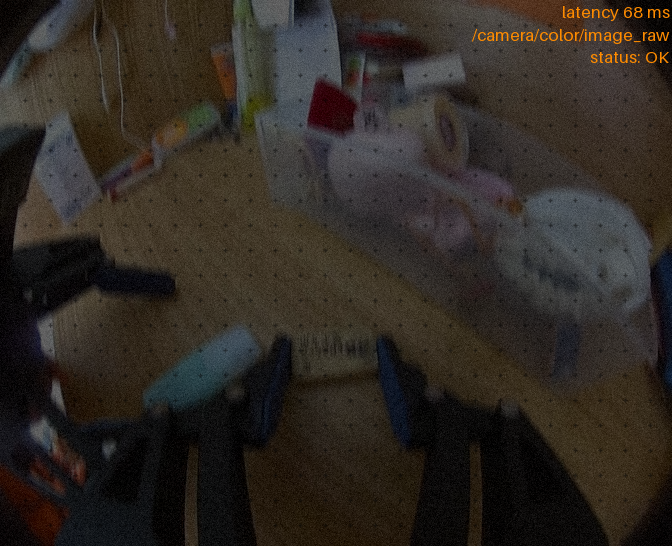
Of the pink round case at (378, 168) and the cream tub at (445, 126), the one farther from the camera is the cream tub.
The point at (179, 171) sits 0.245 m from the camera.
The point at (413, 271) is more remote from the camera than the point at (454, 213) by 0.044 m.
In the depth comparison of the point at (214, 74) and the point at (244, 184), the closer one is the point at (244, 184).
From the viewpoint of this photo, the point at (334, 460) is 0.092 m away.
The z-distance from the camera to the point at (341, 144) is 0.107 m.
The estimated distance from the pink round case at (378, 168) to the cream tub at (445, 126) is 0.106 m.
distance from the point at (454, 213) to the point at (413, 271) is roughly 0.049 m
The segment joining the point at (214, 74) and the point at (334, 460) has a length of 0.467 m.
